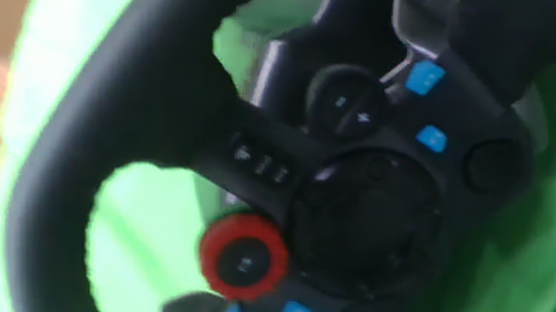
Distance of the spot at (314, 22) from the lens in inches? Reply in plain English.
Measured from the camera, the spot at (314, 22) is 12.7 inches away.
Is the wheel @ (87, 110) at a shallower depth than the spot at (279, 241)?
Yes.
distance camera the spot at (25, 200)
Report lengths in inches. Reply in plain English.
The camera is separated from the spot at (25, 200) by 9.7 inches.
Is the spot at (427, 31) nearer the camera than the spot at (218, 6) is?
No.
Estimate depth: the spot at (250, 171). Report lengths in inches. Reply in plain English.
The estimated depth of the spot at (250, 171) from the camera is 10.7 inches.
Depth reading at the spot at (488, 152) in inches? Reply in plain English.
From the viewpoint of this photo, the spot at (488, 152) is 11.2 inches away.
